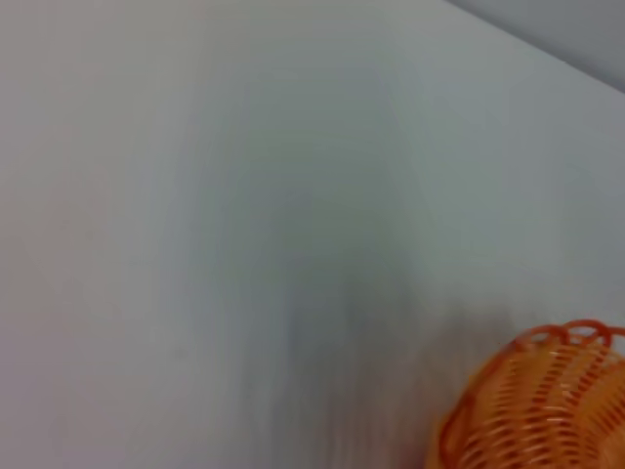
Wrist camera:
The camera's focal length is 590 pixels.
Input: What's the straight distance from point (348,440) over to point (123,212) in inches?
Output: 4.4 inches.
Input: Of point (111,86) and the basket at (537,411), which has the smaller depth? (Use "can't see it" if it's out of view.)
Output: Point (111,86).
